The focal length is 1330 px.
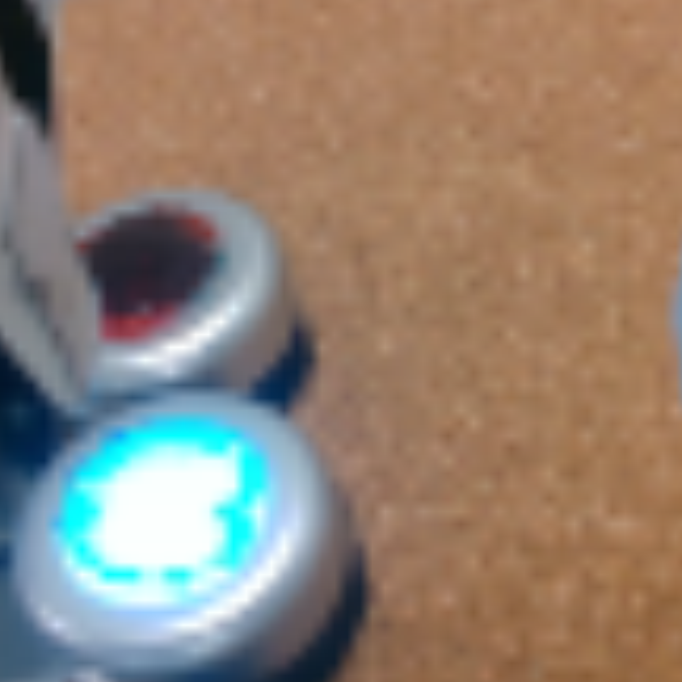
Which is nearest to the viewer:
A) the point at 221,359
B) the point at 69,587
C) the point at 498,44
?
the point at 69,587

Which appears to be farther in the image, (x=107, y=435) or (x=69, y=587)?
(x=107, y=435)

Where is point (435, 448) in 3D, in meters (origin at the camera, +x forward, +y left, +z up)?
(0.321, -0.023, -0.026)

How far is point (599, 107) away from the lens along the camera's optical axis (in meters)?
0.389

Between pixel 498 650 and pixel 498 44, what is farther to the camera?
pixel 498 44

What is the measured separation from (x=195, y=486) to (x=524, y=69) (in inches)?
7.74

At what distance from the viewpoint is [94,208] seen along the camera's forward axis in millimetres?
413

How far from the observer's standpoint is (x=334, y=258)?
0.373m

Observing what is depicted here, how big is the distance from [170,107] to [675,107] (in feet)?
0.536

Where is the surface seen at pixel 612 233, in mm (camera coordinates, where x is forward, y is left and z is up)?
(354, -73, 29)

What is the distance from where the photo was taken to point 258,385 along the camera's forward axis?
0.325 meters

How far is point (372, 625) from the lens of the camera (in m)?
0.293

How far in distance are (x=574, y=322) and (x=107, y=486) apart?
127mm

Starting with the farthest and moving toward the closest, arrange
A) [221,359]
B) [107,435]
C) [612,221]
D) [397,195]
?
1. [397,195]
2. [612,221]
3. [221,359]
4. [107,435]

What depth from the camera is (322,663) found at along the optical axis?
0.927 feet

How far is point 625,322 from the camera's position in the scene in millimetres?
332

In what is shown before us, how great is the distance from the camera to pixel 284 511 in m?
0.270

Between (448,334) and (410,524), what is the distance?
58mm

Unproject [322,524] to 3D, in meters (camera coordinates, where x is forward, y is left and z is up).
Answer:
(0.271, 0.004, -0.037)

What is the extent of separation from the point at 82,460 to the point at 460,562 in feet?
0.282

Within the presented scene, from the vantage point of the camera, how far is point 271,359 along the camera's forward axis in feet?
1.069

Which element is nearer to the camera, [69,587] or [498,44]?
[69,587]

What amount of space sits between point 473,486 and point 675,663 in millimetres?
64
